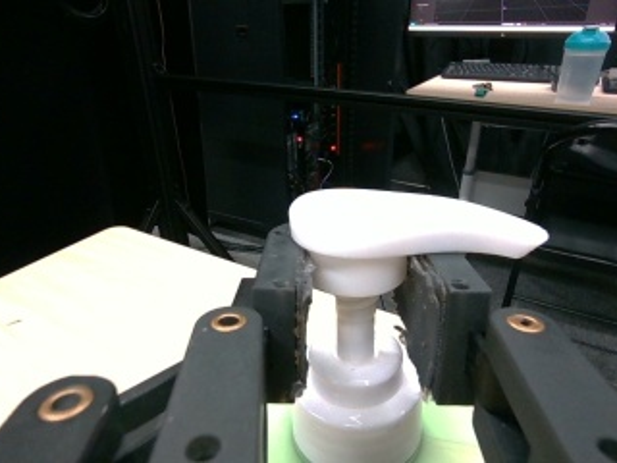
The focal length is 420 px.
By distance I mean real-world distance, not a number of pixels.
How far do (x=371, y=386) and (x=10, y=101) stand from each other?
1.446 m

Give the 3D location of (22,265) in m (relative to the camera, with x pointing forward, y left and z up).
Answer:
(1.333, 0.903, -0.107)

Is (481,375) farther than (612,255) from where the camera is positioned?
No

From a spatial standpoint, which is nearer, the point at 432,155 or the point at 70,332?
the point at 70,332

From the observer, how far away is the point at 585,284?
5.067ft

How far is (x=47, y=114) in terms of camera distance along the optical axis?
4.239ft

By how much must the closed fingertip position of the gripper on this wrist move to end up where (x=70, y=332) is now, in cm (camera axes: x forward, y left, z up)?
(35.1, 27.3, -10.5)

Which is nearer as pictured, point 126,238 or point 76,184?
point 126,238

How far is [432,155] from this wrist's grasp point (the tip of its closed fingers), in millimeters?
1958

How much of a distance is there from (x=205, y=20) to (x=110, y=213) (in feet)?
2.564

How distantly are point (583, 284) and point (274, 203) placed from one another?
1.224 metres

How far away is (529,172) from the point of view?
1770mm

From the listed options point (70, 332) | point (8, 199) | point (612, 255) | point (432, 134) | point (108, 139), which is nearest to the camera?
point (70, 332)

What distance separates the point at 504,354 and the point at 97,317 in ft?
1.663

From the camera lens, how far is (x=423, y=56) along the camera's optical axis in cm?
179.6

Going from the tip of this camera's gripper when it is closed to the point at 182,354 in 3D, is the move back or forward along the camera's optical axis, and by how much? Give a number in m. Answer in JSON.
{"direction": "forward", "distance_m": 0.317}

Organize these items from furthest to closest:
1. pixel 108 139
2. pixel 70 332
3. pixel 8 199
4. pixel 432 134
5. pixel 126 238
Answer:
pixel 432 134 > pixel 108 139 > pixel 8 199 > pixel 126 238 > pixel 70 332

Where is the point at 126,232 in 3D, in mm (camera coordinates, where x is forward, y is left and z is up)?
(669, 288, -2)

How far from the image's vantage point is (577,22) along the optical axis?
119.4cm

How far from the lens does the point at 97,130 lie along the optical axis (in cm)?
146.4

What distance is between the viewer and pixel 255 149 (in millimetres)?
1629

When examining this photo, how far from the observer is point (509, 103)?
97.4cm

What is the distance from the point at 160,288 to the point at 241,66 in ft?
3.949

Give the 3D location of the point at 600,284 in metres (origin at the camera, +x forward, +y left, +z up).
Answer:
(1.541, -1.098, -0.200)

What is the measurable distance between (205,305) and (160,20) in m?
1.198

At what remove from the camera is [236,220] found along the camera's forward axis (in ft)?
6.004

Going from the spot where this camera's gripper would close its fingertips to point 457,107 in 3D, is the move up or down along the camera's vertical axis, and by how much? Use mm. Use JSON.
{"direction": "up", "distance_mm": 290}
